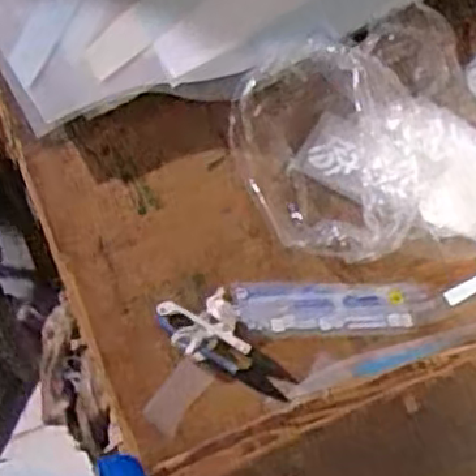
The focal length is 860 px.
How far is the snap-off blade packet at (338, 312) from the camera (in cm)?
69.9
